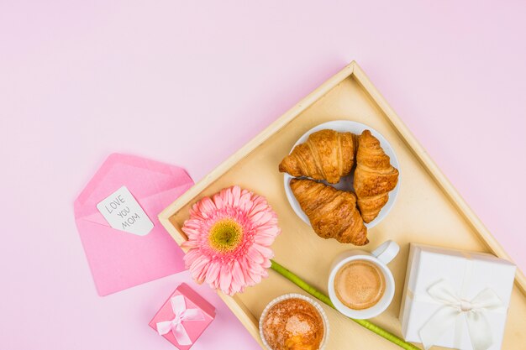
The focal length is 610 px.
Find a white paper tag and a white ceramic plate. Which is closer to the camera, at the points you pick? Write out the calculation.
White paper tag: pixel (125, 212), depth ≈ 76.1 cm
White ceramic plate: pixel (347, 179), depth ≈ 67.7 cm
Depths: 67.7 < 76.1
Answer: white ceramic plate
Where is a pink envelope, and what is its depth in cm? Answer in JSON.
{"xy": [123, 246], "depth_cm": 76.6}
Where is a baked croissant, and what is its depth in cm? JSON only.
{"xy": [372, 176], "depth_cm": 63.1}
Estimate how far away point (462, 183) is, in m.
0.731
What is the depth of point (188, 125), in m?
0.754
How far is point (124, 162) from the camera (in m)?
0.758
